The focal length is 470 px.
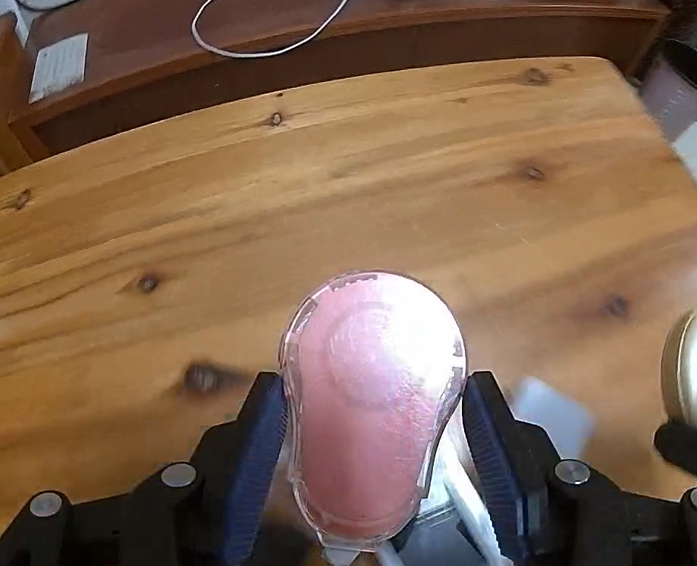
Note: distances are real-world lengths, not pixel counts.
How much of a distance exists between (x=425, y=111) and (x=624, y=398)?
0.800ft

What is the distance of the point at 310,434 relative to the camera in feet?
0.36

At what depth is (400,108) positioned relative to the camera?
327 mm

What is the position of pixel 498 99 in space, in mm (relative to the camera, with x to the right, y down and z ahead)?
(120, -148, 340)

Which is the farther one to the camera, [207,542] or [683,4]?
[683,4]

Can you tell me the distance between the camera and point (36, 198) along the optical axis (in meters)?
0.28

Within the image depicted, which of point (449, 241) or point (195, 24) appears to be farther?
point (195, 24)

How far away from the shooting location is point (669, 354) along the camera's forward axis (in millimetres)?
121

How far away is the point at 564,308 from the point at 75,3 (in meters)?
1.21

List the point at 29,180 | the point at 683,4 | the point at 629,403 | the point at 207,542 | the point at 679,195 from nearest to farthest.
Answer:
the point at 207,542 < the point at 629,403 < the point at 29,180 < the point at 679,195 < the point at 683,4

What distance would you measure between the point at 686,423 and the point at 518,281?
169 millimetres

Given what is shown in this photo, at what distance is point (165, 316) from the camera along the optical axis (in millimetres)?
254

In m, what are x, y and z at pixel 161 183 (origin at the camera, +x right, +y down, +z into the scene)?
(-0.126, -0.065, 0.290)

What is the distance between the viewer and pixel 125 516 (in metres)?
0.07

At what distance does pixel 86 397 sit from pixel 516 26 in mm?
1128

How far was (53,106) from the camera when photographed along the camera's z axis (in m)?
0.71

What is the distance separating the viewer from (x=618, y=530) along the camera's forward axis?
57 mm
